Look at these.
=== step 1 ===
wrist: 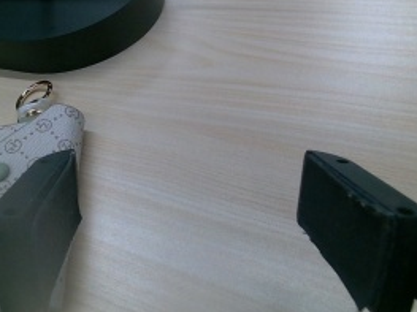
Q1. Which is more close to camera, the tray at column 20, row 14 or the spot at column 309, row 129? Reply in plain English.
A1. The spot at column 309, row 129 is in front.

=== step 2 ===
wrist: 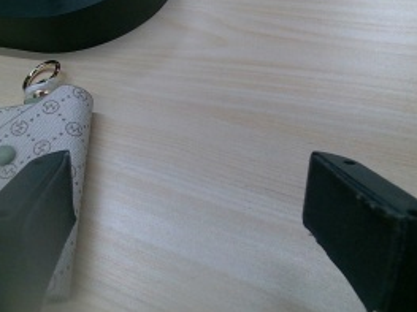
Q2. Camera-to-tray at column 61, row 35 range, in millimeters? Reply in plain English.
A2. Depth: 211 millimetres.

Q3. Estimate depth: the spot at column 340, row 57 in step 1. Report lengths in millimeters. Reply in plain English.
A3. 220 millimetres from the camera.

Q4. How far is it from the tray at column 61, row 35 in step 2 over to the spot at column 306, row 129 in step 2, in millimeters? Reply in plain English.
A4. 161 millimetres

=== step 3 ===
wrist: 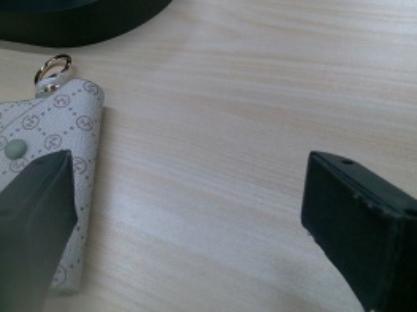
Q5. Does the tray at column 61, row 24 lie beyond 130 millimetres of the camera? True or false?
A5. True

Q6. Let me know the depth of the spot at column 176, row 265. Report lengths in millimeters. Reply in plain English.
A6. That's 145 millimetres.

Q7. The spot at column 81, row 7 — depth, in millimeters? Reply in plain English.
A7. Close to 202 millimetres.

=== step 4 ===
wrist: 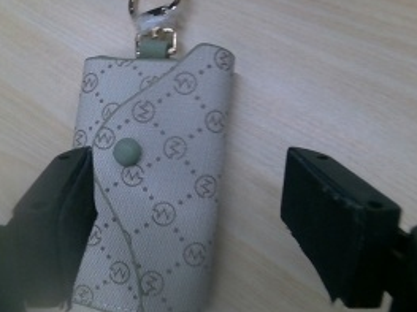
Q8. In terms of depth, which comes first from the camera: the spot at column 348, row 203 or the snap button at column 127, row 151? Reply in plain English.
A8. The spot at column 348, row 203 is closer.

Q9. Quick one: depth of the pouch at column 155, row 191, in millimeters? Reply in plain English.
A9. About 124 millimetres from the camera.

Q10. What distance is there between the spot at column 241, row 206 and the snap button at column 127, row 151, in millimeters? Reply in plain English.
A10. Just about 53 millimetres.

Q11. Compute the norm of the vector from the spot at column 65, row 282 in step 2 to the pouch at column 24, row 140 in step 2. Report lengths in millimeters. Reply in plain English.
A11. Best guess: 70 millimetres.

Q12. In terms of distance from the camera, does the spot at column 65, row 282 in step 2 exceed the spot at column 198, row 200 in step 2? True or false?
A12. False

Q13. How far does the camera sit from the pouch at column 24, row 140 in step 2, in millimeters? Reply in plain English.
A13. It's about 154 millimetres away.

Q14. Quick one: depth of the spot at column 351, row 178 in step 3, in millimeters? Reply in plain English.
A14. Roughly 87 millimetres from the viewpoint.

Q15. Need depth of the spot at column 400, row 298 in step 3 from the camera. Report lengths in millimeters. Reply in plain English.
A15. The spot at column 400, row 298 in step 3 sits about 76 millimetres away.

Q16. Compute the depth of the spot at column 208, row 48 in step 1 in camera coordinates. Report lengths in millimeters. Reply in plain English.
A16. Estimated at 234 millimetres.

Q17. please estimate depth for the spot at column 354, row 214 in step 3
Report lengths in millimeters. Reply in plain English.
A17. Approximately 83 millimetres.

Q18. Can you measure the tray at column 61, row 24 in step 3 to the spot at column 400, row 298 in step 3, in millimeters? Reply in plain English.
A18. 220 millimetres

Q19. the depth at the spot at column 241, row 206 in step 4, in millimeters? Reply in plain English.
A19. 144 millimetres or so.

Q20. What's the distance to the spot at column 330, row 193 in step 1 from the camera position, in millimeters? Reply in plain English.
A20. About 91 millimetres.

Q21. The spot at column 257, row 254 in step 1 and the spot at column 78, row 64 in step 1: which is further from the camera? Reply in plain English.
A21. Probably the spot at column 78, row 64 in step 1.

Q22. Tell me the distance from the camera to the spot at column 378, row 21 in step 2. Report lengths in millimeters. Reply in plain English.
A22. Close to 213 millimetres.

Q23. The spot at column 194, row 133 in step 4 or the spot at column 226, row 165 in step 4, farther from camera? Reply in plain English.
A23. The spot at column 226, row 165 in step 4, it's more distant.

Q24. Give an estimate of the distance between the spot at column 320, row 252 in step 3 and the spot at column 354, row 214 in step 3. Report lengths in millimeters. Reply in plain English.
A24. Looks like 66 millimetres.

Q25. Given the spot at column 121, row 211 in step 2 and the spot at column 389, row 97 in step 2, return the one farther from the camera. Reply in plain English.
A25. It would be the spot at column 389, row 97 in step 2.

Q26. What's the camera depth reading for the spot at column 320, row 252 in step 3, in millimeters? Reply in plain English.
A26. 143 millimetres, roughly.

